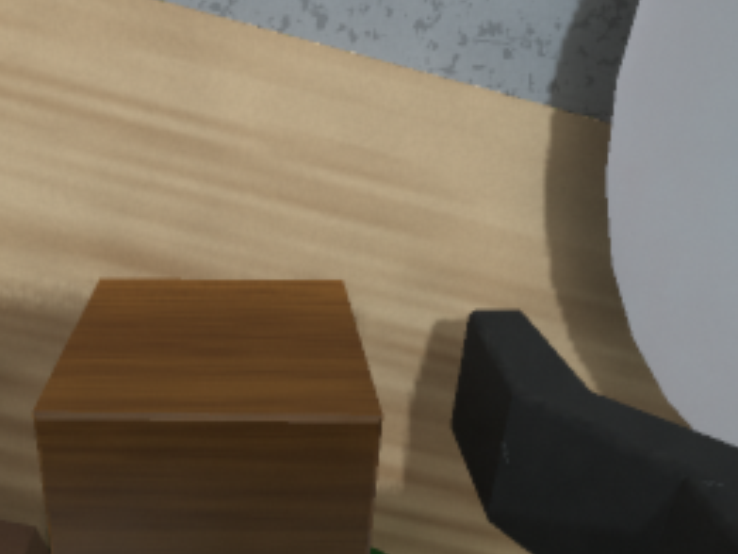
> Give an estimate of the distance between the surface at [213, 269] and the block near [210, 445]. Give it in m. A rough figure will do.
0.04 m
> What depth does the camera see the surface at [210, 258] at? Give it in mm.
115 mm
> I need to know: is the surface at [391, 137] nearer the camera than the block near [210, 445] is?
Nope
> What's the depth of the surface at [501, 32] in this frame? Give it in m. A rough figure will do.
0.11 m
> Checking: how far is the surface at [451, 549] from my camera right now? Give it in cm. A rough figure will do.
15 cm
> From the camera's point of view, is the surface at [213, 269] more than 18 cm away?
Nope
